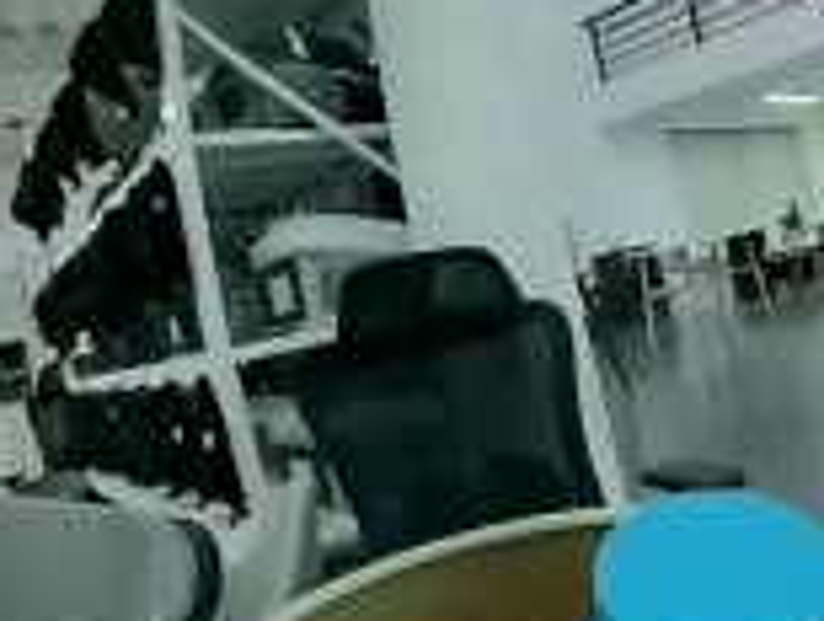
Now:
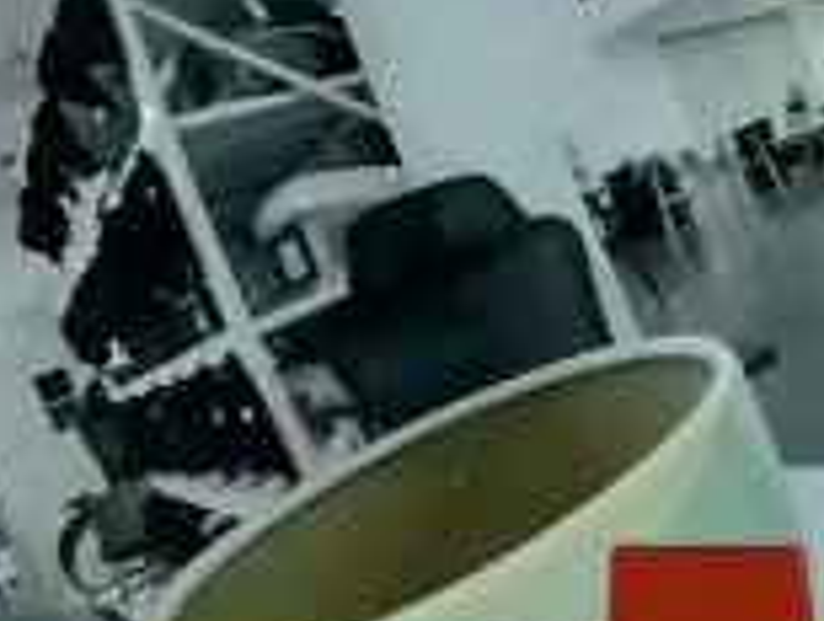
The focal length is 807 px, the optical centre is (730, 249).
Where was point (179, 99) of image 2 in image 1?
[203, 114]
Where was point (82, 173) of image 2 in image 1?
[89, 161]
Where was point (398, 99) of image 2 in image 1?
[416, 158]
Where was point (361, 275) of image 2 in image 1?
[348, 325]
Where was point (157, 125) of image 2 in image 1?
[177, 136]
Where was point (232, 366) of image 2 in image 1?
[202, 389]
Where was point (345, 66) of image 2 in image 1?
[370, 117]
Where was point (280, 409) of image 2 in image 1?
[241, 440]
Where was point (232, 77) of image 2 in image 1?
[259, 105]
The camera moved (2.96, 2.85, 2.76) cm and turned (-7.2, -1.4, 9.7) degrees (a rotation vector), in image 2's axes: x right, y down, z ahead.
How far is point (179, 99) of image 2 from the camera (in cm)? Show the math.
Same point in image 1: (203, 114)
Lens distortion: too large to triangulate
Estimated depth ≈ 149.7 cm
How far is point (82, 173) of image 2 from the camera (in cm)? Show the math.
Same point in image 1: (89, 161)
Lens distortion: too large to triangulate
Estimated depth ≈ 185.3 cm
